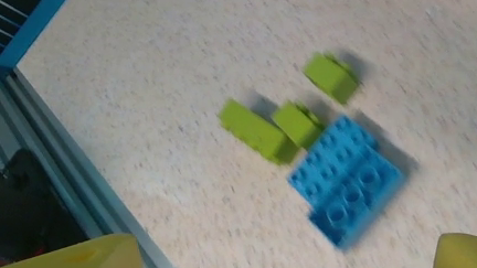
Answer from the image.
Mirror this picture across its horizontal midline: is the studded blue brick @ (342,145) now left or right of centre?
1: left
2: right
2
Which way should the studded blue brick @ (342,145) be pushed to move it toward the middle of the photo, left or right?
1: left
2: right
1
